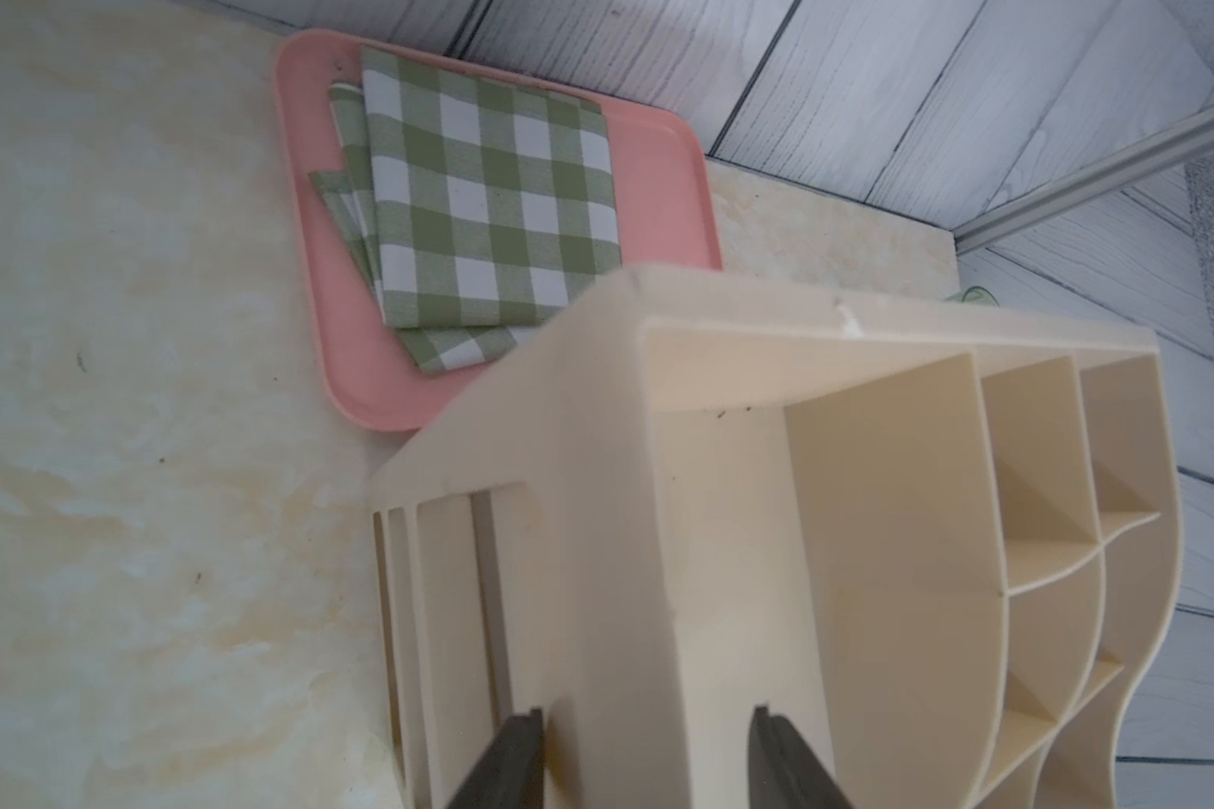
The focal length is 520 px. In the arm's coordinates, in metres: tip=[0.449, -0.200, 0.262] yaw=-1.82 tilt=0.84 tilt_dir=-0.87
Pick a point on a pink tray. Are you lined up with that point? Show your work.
Pink tray: pixel (323, 267)
Spot straight below the gripper: (400, 598)
Error right in the image ≈ -0.055 m
Error up in the image ≈ 0.171 m
Image right, in the arm's axes = (cos(yaw), sin(yaw)) = (cos(-1.82), sin(-1.82)) = (-0.247, -0.969)
Image up, in the arm's axes = (-sin(yaw), cos(yaw)) = (0.969, -0.247)
Move = error right * image right + error up * image up = -0.055 * (-0.247, -0.969) + 0.171 * (0.969, -0.247) = (0.179, 0.011) m
Goal = tip + move = (0.449, -0.200) + (0.179, 0.011) = (0.628, -0.189) m
Distance to move = sqrt(0.179^2 + 0.011^2) = 0.179 m
Lined up (within 0.02 m)? 0.179 >= 0.02, so no
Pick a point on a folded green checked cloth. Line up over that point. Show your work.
Folded green checked cloth: pixel (493, 193)
Spot straight below the gripper: (400, 598)
Error right in the image ≈ 0.032 m
Error up in the image ≈ 0.234 m
Image right, in the arm's axes = (cos(yaw), sin(yaw)) = (cos(-1.82), sin(-1.82)) = (-0.247, -0.969)
Image up, in the arm's axes = (-sin(yaw), cos(yaw)) = (0.969, -0.247)
Move = error right * image right + error up * image up = 0.032 * (-0.247, -0.969) + 0.234 * (0.969, -0.247) = (0.219, -0.089) m
Goal = tip + move = (0.449, -0.200) + (0.219, -0.089) = (0.668, -0.289) m
Distance to move = sqrt(0.219^2 + (-0.089)^2) = 0.236 m
Already lined up (within 0.02 m)? 0.236 >= 0.02, so no
